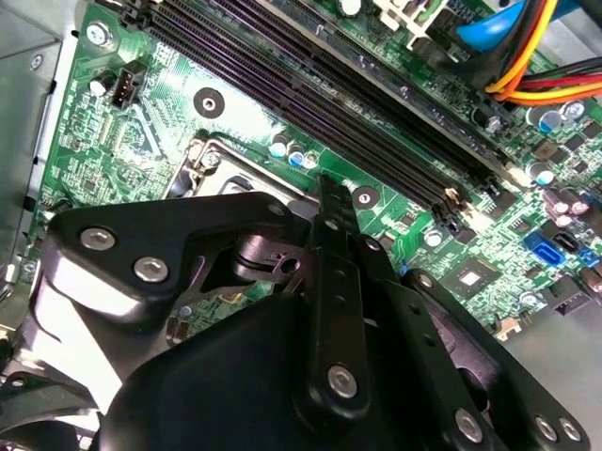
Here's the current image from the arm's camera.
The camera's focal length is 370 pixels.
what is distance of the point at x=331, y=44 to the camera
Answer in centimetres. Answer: 10.1 centimetres
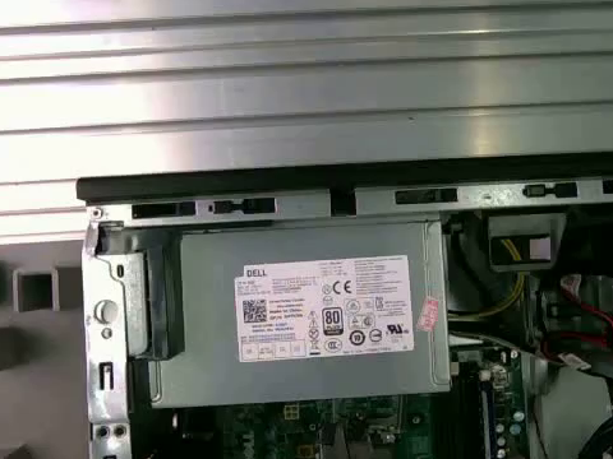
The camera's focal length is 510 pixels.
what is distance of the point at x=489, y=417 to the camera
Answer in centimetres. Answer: 33.1 centimetres
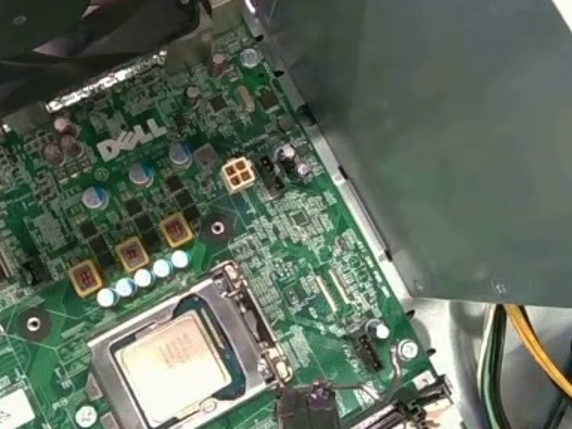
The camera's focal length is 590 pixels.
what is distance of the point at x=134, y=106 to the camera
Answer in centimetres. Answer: 22.9 centimetres
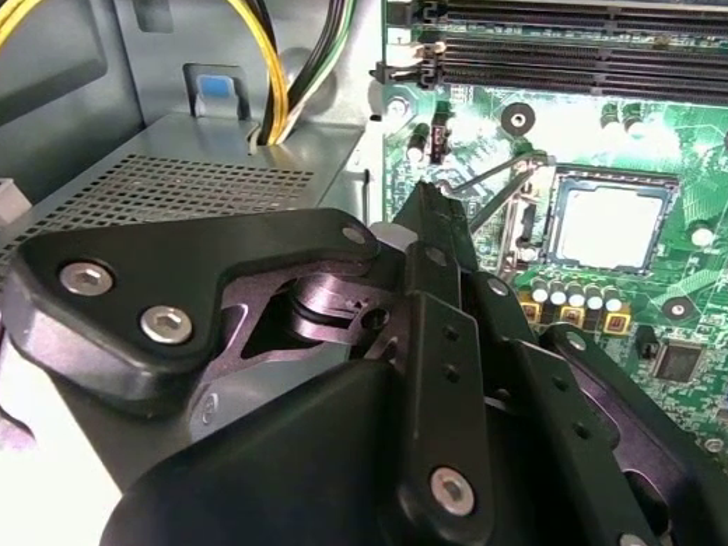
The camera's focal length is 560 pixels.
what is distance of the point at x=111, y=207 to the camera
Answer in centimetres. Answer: 17.3 centimetres
